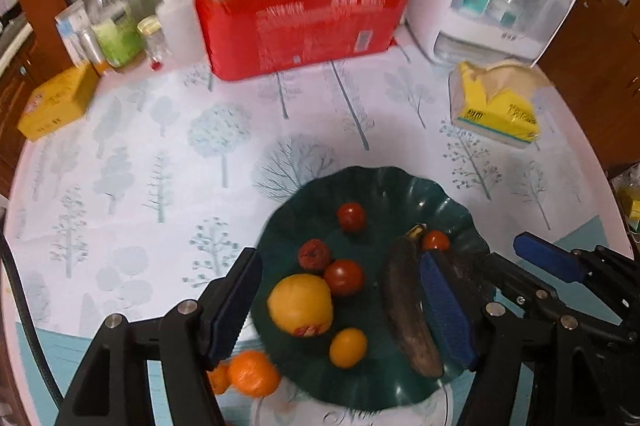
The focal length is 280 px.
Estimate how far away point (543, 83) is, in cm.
30.0
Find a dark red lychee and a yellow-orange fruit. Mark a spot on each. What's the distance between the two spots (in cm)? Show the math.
Dark red lychee: pixel (314, 255), depth ~ 23.7 cm
Yellow-orange fruit: pixel (300, 304), depth ~ 19.5 cm
Difference in the image plane ~ 3.0 cm
Depth difference = 23.7 - 19.5 = 4.2 cm
Straight-line distance = sqrt(difference in the image plane**2 + depth difference**2) = sqrt(3.0**2 + 4.2**2) = 5.2 cm
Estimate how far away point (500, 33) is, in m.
0.330
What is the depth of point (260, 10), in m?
0.252
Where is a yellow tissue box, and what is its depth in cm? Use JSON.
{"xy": [496, 107], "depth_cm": 32.0}
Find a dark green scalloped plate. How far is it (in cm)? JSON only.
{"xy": [447, 205], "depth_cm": 27.9}
